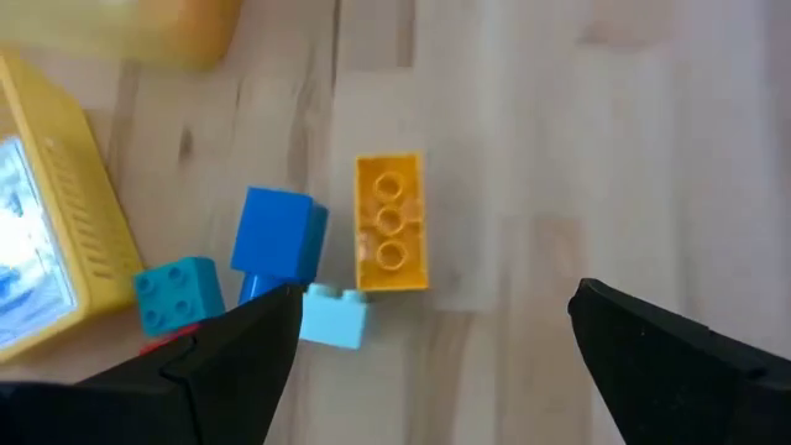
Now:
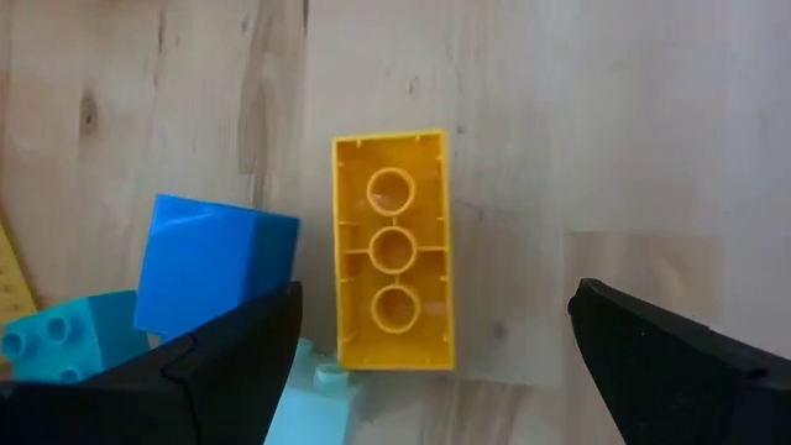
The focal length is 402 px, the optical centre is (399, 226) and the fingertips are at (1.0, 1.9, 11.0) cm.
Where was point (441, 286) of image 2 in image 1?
[419, 240]
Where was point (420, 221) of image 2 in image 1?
[406, 205]
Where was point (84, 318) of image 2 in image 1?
[189, 270]
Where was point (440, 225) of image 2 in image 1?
[417, 207]
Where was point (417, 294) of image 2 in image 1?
[404, 246]
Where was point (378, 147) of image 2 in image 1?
[381, 162]
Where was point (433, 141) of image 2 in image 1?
[413, 159]
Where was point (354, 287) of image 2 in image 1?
[365, 243]
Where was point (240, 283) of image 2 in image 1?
[300, 241]
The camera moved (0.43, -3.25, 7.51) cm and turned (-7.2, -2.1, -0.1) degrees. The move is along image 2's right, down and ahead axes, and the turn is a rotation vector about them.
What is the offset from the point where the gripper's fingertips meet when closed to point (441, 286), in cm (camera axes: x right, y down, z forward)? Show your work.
In image 1: (419, 240)
Lens distortion: small
Without the rotation = (419, 240) rotated by (7.2, 2.1, 0.1) degrees = (434, 189)
Shift in y = 189 − 286 = -97 px
Pixels from centre = 189 − 226 = -37 px
Depth = (focal length × move down − pixels from centre × move ahead) ÷ shift = (402 × (-3.25) − (-37) × 7.51) ÷ (-97) = (-1306.5 − (-277.87)) ÷ (-97) = -1028.63 ÷ (-97) = 10.6 cm
Right of the camera = (x − centre x) × depth ÷ focal length = (441 − 399) × 10.6 ÷ 402 = 1.1 cm
Down from the camera = (y − centre y) × depth ÷ focal length = (286 − 226) × 10.6 ÷ 402 = 1.6 cm
From the fingertips = (right, down, depth) − fingertips = (1.1, 1.6, 10.6) − (1.0, 1.9, 11.0) = (0.1, -0.3, -0.4) cm
Between the fingers? yes
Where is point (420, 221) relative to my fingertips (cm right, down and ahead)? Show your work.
In image 1: (406, 205)
Lens distortion: small
Without the rotation = (406, 205) rotated by (7.2, 2.1, 0.1) degrees = (421, 154)
Shift in y = 154 − 221 = -67 px
Pixels from centre = 154 − 226 = -72 px
Depth = (focal length × move down − pixels from centre × move ahead) ÷ shift = (402 × (-3.25) − (-72) × 7.51) ÷ (-67) = (-1306.5 − (-540.72)) ÷ (-67) = -765.78 ÷ (-67) = 11.4 cm
Right of the camera = (x − centre x) × depth ÷ focal length = (420 − 399) × 11.4 ÷ 402 = 0.6 cm
Down from the camera = (y − centre y) × depth ÷ focal length = (221 − 226) × 11.4 ÷ 402 = -0.1 cm
From the fingertips = (right, down, depth) − fingertips = (0.6, -0.1, 11.4) − (1.0, 1.9, 11.0) = (-0.4, -2.0, 0.4) cm
Between the fingers? maybe
